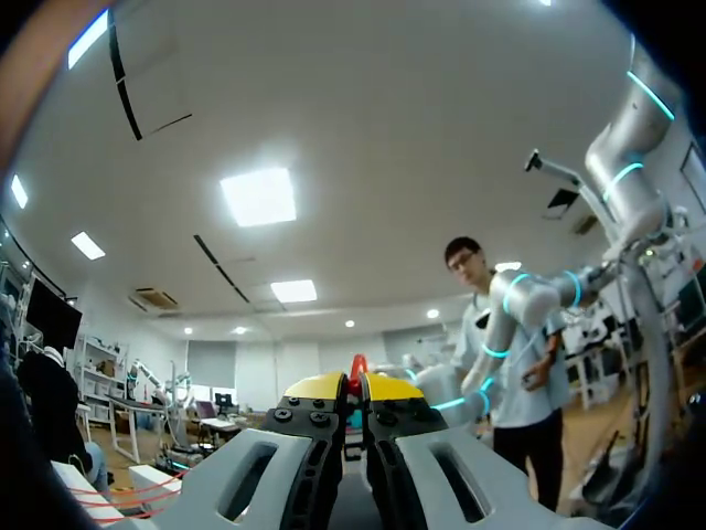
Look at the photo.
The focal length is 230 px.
Of the spot at <183, 356> and the spot at <317, 184>, nearest the camera position is the spot at <317, 184>.
Relative to the camera, the spot at <436, 267> sits at a depth of eleven feet.
From the look of it, the spot at <352, 232> is eight feet from the camera.
Between the spot at <194, 273> and the spot at <225, 152>, the lens is nearest to the spot at <225, 152>.
The range from the camera to the spot at <226, 157> is five feet.
